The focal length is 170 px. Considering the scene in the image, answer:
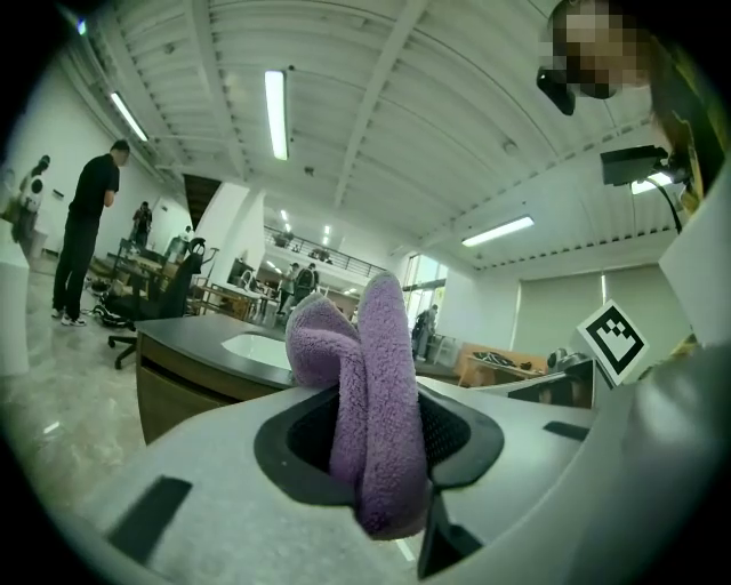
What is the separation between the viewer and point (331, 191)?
289.8 cm

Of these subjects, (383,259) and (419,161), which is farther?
(383,259)

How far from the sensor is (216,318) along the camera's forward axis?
0.583m

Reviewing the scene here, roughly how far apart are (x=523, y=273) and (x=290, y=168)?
16.740ft

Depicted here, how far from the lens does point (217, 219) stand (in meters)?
2.637

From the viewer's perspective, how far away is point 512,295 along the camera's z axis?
3288mm

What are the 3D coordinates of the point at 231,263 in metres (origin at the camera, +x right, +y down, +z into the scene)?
(-2.623, -0.542, 2.665)

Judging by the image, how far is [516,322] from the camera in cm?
309.2

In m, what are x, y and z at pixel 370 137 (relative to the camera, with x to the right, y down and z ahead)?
(-0.028, -1.885, 1.689)

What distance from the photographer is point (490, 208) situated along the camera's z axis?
2145mm

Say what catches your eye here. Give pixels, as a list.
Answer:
- folded purple cloth [369, 393]

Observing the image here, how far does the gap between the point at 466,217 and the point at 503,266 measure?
2.051m

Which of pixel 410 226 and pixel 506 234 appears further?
pixel 410 226

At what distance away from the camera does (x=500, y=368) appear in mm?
2372

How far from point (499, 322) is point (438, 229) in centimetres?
252.1

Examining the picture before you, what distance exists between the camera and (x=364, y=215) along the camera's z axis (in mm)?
3344

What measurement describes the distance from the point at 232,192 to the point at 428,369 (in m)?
5.663

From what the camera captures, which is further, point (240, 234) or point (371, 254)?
point (371, 254)
